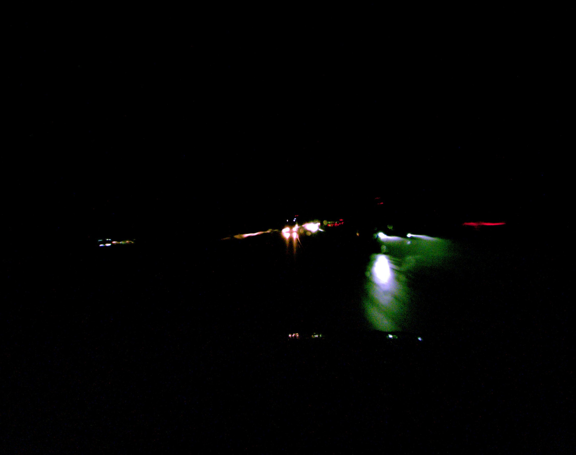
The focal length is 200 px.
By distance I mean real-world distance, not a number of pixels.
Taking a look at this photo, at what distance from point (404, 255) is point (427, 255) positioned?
1176 mm

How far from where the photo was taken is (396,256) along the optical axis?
424 inches

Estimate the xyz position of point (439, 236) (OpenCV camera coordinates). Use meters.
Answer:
(9.89, 0.46, 13.28)

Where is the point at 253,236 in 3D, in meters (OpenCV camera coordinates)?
(-6.15, 1.24, 34.88)

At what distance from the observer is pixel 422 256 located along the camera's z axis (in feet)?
33.6

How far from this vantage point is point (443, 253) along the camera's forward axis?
11.3 meters

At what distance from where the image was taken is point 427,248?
46.9ft

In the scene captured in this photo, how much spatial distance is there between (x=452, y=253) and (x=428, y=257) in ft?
7.62

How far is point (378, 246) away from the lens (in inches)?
583

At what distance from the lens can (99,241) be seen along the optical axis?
24591 millimetres

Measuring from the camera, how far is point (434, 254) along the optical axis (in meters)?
11.5

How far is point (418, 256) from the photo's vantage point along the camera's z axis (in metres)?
10.3

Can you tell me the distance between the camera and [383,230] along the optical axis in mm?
15504

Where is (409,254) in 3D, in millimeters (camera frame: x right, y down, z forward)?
(6529, 1368, 10990)

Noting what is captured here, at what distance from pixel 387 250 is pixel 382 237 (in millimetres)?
1870
